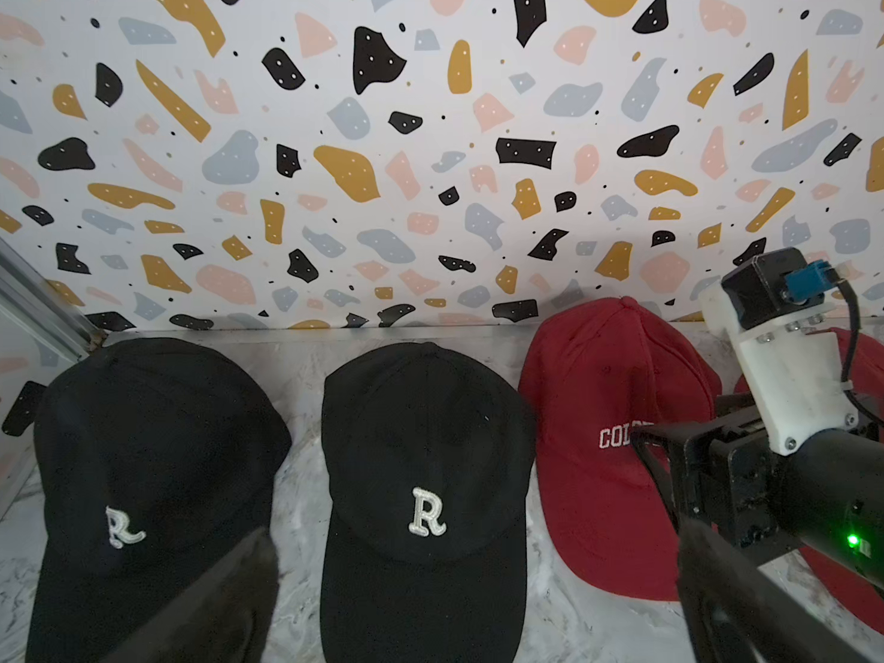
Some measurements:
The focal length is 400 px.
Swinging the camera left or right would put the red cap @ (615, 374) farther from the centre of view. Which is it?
left

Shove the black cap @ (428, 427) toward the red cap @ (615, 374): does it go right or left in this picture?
right

